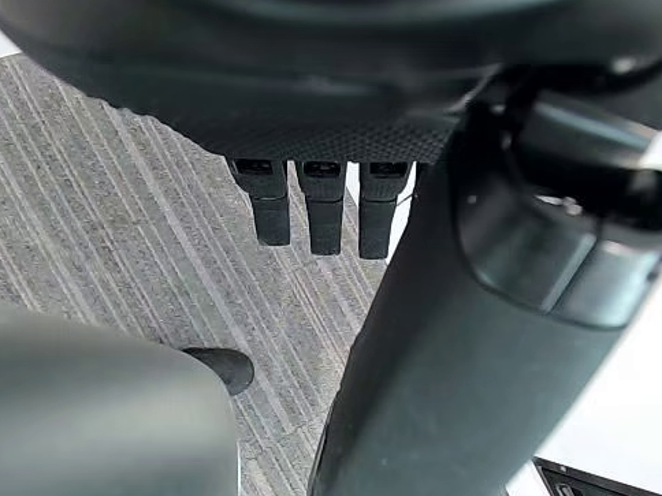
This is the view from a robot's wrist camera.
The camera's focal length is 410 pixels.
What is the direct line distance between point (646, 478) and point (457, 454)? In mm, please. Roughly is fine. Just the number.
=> 518
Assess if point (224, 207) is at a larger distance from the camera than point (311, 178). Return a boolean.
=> True
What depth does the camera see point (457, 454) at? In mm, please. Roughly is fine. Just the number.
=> 61
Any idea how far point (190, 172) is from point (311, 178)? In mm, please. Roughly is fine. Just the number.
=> 577
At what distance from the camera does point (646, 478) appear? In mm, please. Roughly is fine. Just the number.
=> 406
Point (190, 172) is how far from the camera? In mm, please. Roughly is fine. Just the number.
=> 653
